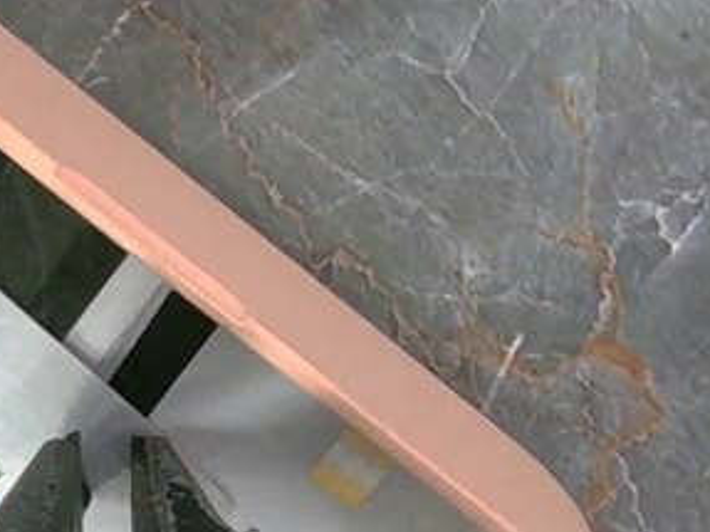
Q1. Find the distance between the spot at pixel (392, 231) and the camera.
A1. around 0.154 m

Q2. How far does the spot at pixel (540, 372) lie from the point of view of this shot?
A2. around 0.159 m

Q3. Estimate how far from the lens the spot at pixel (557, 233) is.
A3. around 0.154 m

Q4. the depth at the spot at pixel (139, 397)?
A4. around 0.146 m

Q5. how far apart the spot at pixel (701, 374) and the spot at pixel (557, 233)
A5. around 0.028 m

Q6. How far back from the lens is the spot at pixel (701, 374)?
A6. around 0.159 m

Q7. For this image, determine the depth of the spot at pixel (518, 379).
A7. around 0.159 m

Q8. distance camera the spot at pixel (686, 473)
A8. around 0.162 m

